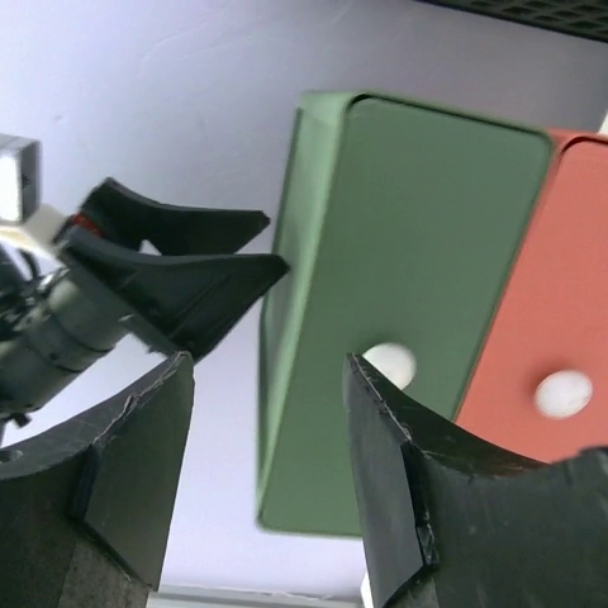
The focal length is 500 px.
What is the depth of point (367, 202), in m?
0.173
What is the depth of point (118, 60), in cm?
38.5
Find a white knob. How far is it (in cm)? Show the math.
Pixel: (565, 392)
Edges: (537, 407), (589, 381)
Span in the image = √((589 - 537)² + (407 - 381)²) = 58 px
Actual span ≈ 2.3 cm
Distance = focal length · actual span / span in the image = 500 · 2.3 / 58 = 19.8 cm
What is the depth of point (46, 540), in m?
0.060
